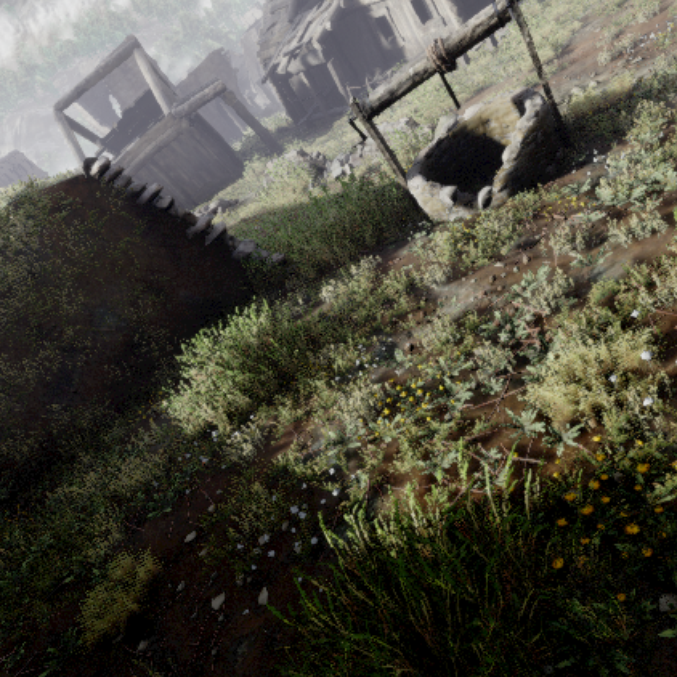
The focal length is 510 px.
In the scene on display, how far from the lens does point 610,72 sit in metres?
8.90

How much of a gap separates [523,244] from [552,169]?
162 cm

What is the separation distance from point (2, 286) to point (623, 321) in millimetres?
7463

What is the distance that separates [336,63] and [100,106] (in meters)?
34.6

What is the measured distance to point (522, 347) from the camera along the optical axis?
4042 mm

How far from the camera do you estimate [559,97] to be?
922cm

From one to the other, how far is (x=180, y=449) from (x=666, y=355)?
4448 millimetres

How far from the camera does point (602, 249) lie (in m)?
4.59

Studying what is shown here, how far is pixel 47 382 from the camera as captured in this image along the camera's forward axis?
6.99 m

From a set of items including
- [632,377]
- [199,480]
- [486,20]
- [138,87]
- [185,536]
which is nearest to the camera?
[632,377]

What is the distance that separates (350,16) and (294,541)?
23.8 meters

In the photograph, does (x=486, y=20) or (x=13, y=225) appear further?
(x=13, y=225)

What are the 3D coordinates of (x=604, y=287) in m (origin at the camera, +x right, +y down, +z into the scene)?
(2.10, -0.38, 4.03)

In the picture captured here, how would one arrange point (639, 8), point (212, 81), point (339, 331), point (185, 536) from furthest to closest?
point (212, 81) > point (639, 8) > point (339, 331) > point (185, 536)

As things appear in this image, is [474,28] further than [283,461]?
Yes

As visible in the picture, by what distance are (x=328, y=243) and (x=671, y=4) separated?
8.15m

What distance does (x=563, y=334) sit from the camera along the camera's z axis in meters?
3.94

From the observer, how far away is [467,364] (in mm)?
4162

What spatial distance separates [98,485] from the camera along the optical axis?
5463 millimetres

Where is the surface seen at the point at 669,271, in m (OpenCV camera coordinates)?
(2.41, -0.46, 3.69)

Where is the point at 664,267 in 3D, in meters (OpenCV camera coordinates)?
(2.35, -0.49, 3.66)

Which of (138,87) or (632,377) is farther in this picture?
(138,87)

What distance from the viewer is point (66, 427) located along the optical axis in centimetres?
682
